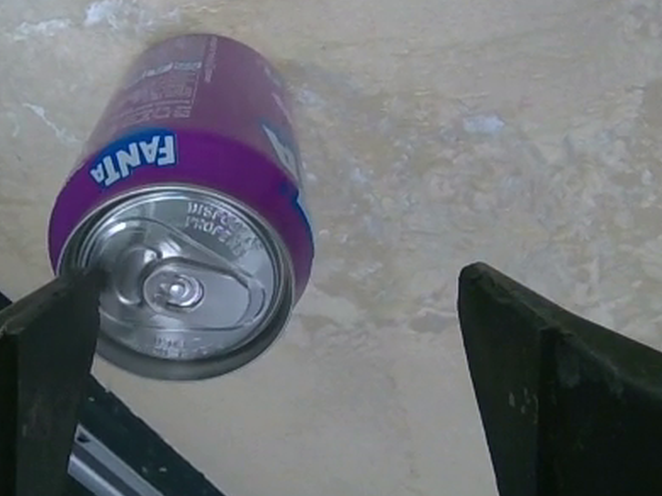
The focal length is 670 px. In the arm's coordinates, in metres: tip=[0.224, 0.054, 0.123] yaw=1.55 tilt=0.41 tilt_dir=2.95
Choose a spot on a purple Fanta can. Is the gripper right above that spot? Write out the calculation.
Purple Fanta can: pixel (182, 202)
Going straight down, the gripper lands at: (277, 272)
Gap right in the picture ≈ -0.019 m
Gap up in the picture ≈ 0.019 m
Picture right, in the arm's axes = (cos(yaw), sin(yaw)) = (cos(1.55), sin(1.55)) = (0.021, 1.000)
Picture up, in the arm's axes = (-sin(yaw), cos(yaw)) = (-1.000, 0.021)
Move = gap right × picture right + gap up × picture up = -0.019 × (0.021, 1.000) + 0.019 × (-1.000, 0.021) = (-0.019, -0.019) m
Goal = tip + move = (0.224, 0.054) + (-0.019, -0.019) = (0.205, 0.035) m
Length of the move = √((-0.019)² + (-0.019)²) = 0.027 m
Lined up (within 0.02 m)? 0.027 ≥ 0.02, so no
